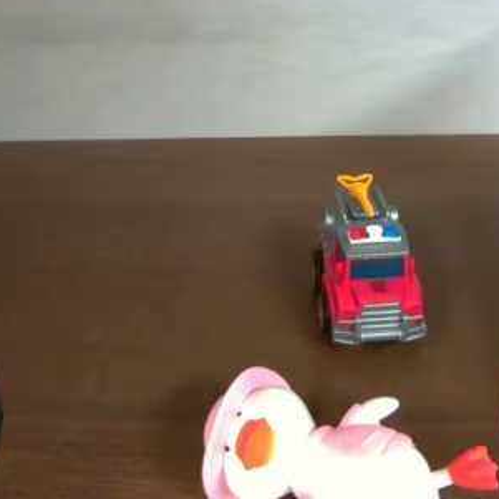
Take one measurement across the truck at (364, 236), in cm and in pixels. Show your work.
Real span ≈ 11.0 cm
Edge pixels: (360, 176), (373, 342)
Apparent span = √((373 − 360)² + (342 − 176)²) = 167 px
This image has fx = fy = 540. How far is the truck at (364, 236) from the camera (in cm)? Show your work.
Depth = focal length × real span ÷ apparent span = 540 × 11.0 ÷ 167 = 35.6 cm
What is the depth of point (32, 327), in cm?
37.0
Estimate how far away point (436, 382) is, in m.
0.31
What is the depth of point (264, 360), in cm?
33.2
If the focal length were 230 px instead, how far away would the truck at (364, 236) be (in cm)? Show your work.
Depth = focal length × real span ÷ apparent span = 230 × 11.0 ÷ 167 = 15.1 cm
